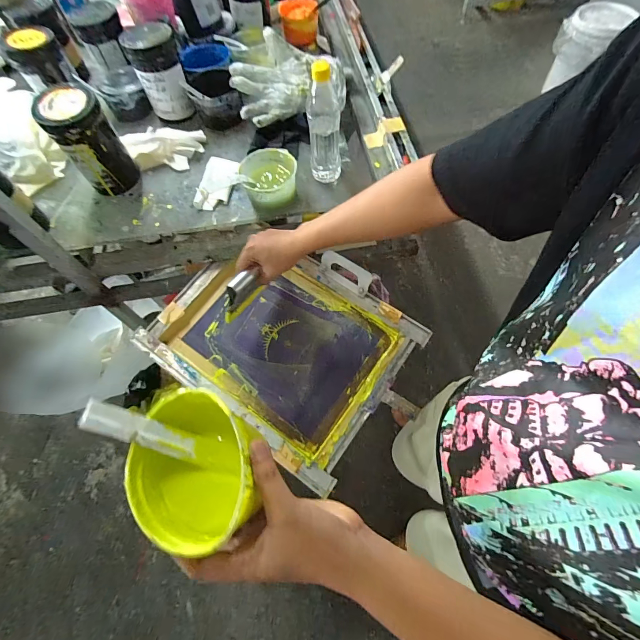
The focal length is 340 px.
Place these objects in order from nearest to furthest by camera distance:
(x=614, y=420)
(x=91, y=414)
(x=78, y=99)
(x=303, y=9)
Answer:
(x=614, y=420) → (x=91, y=414) → (x=78, y=99) → (x=303, y=9)

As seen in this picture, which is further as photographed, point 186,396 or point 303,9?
point 303,9

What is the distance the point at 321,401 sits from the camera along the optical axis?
0.68 metres

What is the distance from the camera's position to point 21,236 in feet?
1.99

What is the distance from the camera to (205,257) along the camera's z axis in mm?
766

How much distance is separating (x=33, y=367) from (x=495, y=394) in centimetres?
132.5

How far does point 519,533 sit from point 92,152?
0.88m

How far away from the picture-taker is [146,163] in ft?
2.62

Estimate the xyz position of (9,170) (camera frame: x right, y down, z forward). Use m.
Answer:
(-0.725, -0.349, 0.799)

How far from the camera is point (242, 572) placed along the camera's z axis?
26.3 cm

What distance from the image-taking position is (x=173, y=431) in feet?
1.02

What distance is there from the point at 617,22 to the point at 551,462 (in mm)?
2581

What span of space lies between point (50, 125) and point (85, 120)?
0.06 m

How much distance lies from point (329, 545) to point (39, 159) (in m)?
0.97

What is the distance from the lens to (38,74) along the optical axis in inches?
32.25

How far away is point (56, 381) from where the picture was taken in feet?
3.69

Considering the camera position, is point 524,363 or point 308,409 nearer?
point 524,363

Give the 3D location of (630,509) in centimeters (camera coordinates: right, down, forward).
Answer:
(18.7, 11.4, 20.7)

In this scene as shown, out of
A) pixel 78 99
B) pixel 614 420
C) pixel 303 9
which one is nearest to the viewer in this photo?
pixel 614 420

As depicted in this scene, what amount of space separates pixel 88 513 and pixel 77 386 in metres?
0.50

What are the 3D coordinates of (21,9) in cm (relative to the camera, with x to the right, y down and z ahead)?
(-78.4, -81.5, 89.8)

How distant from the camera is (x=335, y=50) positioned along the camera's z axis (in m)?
1.05

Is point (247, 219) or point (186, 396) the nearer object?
point (186, 396)
